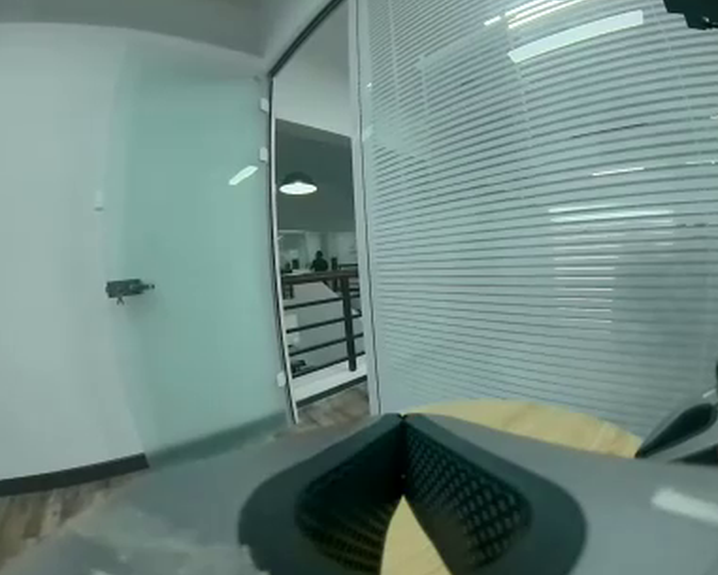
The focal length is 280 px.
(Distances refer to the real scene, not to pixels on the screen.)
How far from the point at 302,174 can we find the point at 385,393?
1949 mm

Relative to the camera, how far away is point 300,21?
114.7cm

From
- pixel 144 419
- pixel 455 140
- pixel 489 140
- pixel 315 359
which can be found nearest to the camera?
pixel 489 140

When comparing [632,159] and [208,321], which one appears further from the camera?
[208,321]

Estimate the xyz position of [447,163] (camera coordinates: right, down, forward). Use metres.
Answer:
(0.238, -0.340, 0.704)

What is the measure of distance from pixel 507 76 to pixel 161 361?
183.0 centimetres

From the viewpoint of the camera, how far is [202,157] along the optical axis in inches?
54.64

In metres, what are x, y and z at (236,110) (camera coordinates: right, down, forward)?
(-0.759, -1.041, 1.468)

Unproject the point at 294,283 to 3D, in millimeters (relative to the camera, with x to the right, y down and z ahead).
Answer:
(-459, -24, 2028)

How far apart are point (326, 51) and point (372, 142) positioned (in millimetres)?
1776

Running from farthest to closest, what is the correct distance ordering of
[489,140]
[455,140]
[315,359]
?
[315,359]
[455,140]
[489,140]

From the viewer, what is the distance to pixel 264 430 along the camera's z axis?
1.676 metres

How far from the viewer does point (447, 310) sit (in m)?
0.767

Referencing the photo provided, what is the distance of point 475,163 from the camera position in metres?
0.644

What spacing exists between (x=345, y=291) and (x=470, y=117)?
185.9 centimetres

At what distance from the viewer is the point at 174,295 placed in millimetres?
1360

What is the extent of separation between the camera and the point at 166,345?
1341 mm

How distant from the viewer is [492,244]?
0.645 metres

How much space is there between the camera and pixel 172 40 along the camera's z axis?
118.2cm

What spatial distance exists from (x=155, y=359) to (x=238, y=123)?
4.525 ft

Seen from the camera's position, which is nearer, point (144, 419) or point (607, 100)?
point (607, 100)

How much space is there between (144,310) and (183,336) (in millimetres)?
240

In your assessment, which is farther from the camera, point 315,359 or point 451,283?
point 315,359
